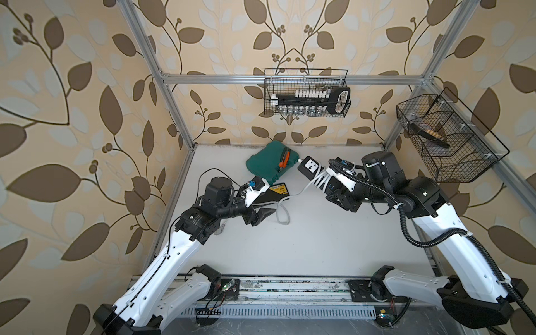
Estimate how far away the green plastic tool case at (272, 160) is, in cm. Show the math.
Real size ≈ 23.1 cm
Edges: (254, 173), (290, 147)
Apparent size = √((290 − 254)² + (173 − 147)²) = 44 px
Focal length ≈ 210 px
Distance from the camera = focal length × real size ÷ apparent size = 210 × 23.1 ÷ 44 = 110.2 cm
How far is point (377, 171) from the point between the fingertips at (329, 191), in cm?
20.6
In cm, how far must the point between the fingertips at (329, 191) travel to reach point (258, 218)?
23.8
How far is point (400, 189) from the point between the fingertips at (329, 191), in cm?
24.6
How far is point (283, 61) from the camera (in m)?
0.89
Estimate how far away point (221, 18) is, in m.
0.78
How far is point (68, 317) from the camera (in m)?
0.55
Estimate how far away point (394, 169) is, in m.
0.46
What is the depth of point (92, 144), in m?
0.61
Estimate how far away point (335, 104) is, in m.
0.87
